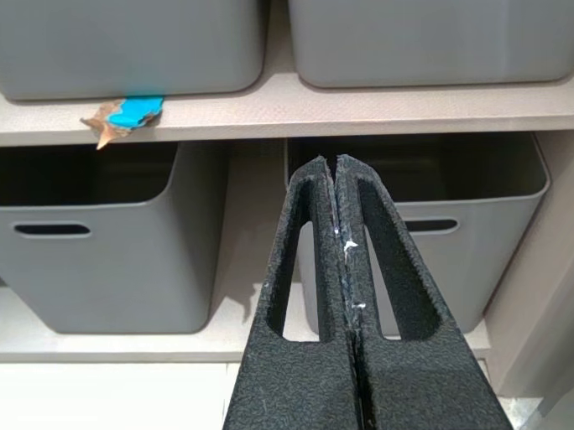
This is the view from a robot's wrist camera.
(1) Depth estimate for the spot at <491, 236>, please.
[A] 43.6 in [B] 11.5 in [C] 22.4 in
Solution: [C] 22.4 in
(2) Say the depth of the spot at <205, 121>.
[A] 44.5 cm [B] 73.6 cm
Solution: [A] 44.5 cm
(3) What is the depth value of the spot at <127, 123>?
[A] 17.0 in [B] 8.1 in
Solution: [A] 17.0 in
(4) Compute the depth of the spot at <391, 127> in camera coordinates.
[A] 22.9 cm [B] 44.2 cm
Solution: [B] 44.2 cm
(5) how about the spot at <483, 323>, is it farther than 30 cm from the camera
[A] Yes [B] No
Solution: [A] Yes
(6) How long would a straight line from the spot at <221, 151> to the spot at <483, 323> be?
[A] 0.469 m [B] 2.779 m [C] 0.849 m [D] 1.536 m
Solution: [A] 0.469 m
